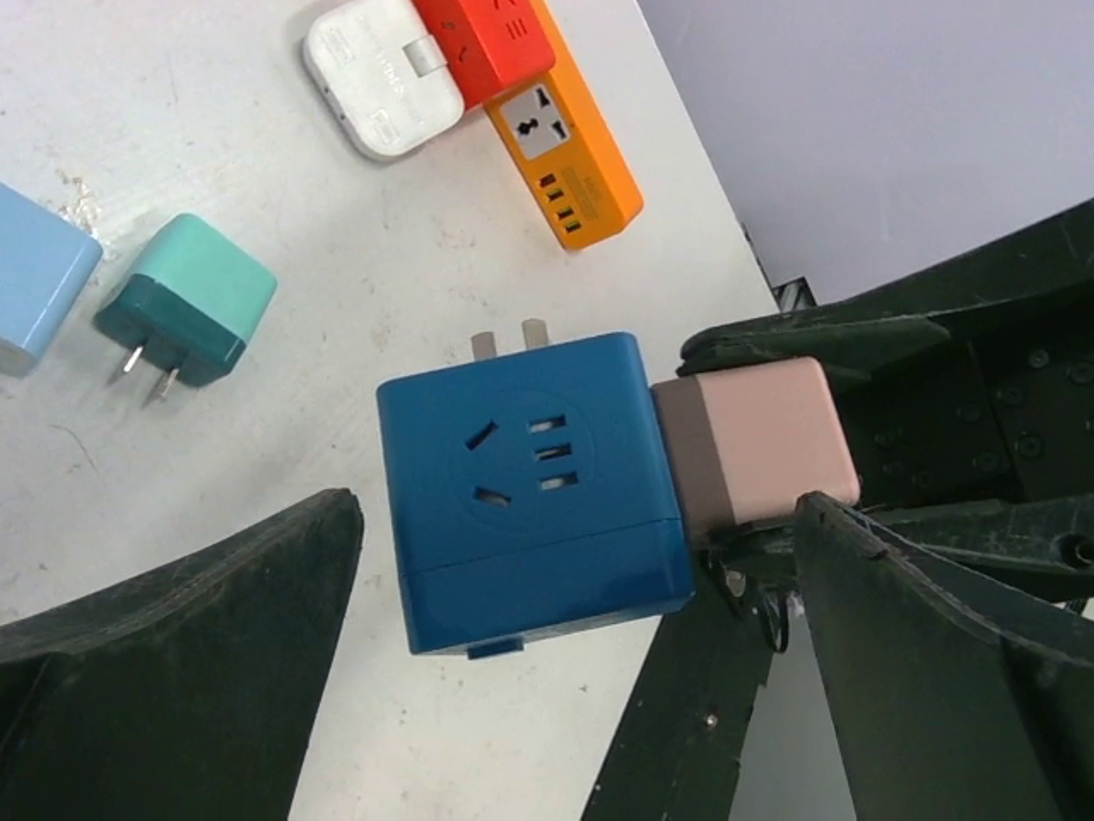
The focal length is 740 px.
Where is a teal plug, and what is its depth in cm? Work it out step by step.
Location: (183, 312)
Edge pixels: (149, 362), (233, 245)
Apparent size = sqrt((233 - 149)^2 + (362 - 245)^2) = 144 px
Real size ≈ 4.9 cm
Distance = focal length * real size / apparent size = 740 * 4.9 / 144 = 25.2 cm
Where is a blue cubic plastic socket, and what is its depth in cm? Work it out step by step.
Location: (530, 486)
Edge pixels: (497, 357), (556, 633)
Apparent size = sqrt((556 - 497)^2 + (633 - 357)^2) = 282 px
Real size ≈ 5.9 cm
Distance = focal length * real size / apparent size = 740 * 5.9 / 282 = 15.5 cm
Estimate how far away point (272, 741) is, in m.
0.113
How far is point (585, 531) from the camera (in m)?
0.150
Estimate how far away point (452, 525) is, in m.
0.151
